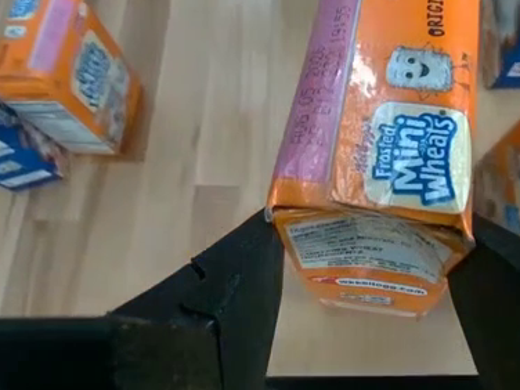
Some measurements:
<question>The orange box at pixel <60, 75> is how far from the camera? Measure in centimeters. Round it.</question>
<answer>Roughly 27 cm.</answer>
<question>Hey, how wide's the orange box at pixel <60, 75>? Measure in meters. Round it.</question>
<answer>Roughly 0.08 m.</answer>
